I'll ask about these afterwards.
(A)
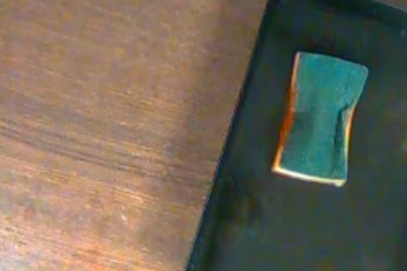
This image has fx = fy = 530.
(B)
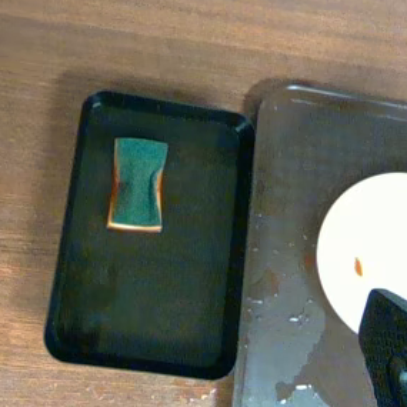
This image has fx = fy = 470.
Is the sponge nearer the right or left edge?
left
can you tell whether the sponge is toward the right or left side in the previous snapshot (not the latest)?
right
